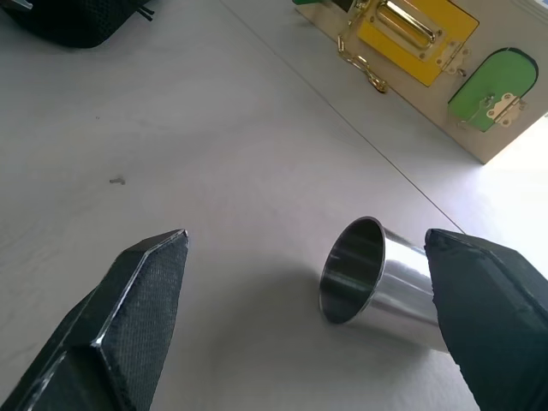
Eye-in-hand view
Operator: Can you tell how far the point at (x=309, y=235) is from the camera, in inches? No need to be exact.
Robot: 9 inches
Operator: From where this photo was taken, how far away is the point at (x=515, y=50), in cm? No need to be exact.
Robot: 28 centimeters
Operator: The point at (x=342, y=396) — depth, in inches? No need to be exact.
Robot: 6 inches
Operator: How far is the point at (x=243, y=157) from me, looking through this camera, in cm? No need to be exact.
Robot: 24 centimeters
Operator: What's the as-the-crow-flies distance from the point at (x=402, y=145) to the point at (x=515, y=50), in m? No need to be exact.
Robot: 0.12 meters
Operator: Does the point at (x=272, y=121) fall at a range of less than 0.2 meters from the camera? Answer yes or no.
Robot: No
